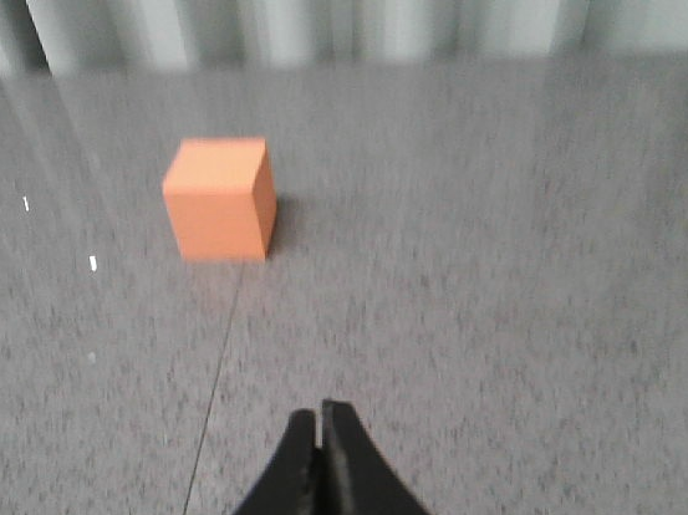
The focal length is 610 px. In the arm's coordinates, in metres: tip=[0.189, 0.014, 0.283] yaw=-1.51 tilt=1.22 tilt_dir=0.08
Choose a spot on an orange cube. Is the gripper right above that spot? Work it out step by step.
Orange cube: at (220, 199)
Spot straight below the gripper: below the image
Gap right in the image ~ -0.070 m
Gap up in the image ~ 0.271 m
Image right, in the arm's axes = (cos(yaw), sin(yaw)) = (cos(-1.51), sin(-1.51)) = (0.061, -0.998)
Image up, in the arm's axes = (-sin(yaw), cos(yaw)) = (0.998, 0.061)
Move = gap right * image right + gap up * image up = -0.070 * (0.061, -0.998) + 0.271 * (0.998, 0.061) = (0.266, 0.086) m
New position = tip + move = (0.189, 0.014) + (0.266, 0.086) = (0.455, 0.100) m
Length of the move = sqrt(0.266**2 + 0.086**2) = 0.280 m
Lined up (within 0.02 m)? 0.280 >= 0.02, so no
